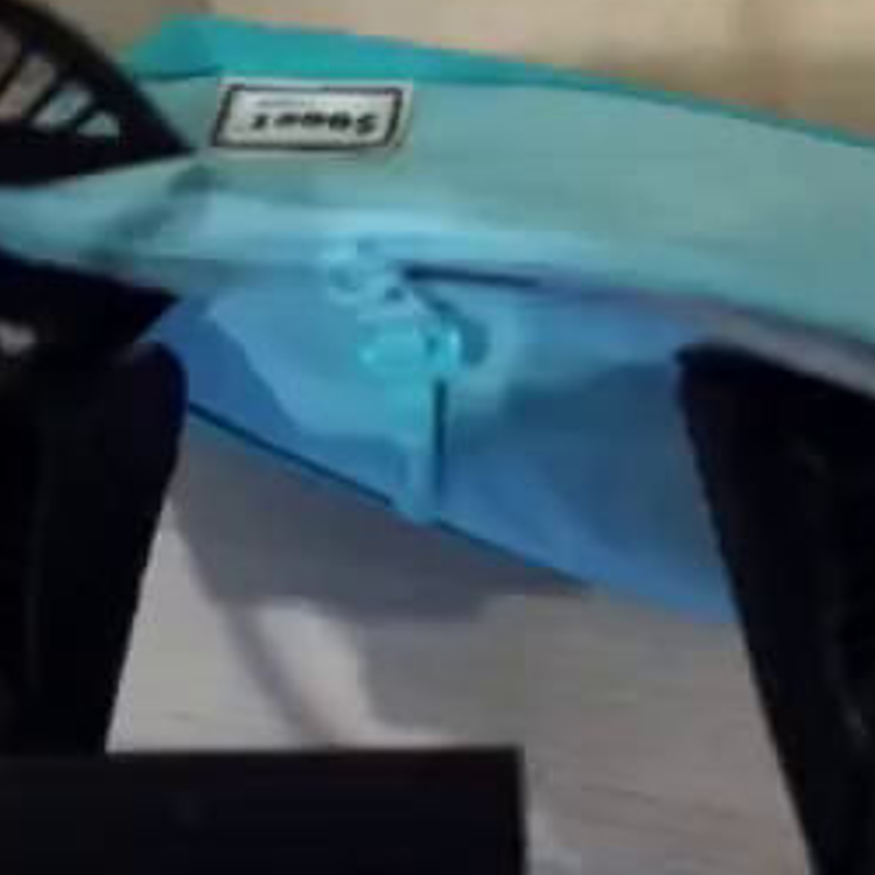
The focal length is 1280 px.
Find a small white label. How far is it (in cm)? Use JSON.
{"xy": [278, 113], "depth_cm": 22.4}
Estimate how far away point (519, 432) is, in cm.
21.4
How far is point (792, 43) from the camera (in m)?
0.255
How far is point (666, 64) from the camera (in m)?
0.259
